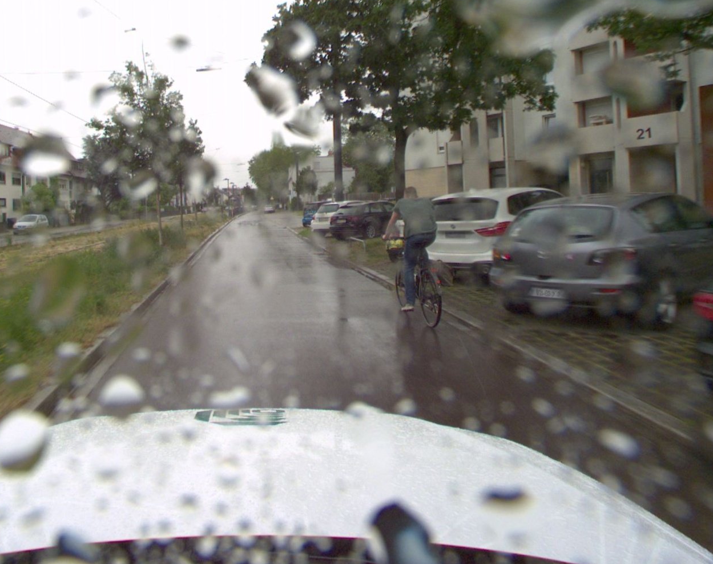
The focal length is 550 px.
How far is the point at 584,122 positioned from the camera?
100 ft

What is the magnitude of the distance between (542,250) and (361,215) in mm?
14791

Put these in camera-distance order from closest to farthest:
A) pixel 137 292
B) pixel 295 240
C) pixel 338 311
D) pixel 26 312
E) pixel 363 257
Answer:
pixel 26 312 < pixel 338 311 < pixel 137 292 < pixel 363 257 < pixel 295 240

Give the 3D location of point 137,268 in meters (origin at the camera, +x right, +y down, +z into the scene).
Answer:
(-4.32, -0.20, 10.31)

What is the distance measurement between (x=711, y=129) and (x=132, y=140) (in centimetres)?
1525

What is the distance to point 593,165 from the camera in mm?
32367

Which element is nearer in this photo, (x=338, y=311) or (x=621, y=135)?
(x=338, y=311)

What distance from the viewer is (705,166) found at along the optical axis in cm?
1541

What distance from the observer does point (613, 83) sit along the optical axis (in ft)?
94.6

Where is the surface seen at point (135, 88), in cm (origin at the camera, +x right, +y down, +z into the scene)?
(-659, -562, 1497)

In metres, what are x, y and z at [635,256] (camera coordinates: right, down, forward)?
(2.75, -0.31, 6.53)

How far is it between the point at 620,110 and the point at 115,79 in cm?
2337

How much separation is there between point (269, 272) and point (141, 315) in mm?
5408

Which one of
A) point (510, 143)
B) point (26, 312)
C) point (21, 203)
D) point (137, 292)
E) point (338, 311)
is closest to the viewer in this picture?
point (26, 312)

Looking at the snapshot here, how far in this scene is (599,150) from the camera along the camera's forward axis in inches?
1175

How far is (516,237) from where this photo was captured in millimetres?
6947

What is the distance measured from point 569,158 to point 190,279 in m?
26.7

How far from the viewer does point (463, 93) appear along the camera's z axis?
20.2 meters

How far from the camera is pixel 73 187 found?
69.5 meters

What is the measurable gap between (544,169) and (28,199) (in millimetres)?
44199

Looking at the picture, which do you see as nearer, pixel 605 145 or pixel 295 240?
pixel 295 240

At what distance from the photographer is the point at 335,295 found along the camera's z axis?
921 cm

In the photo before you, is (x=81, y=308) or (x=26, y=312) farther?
(x=81, y=308)
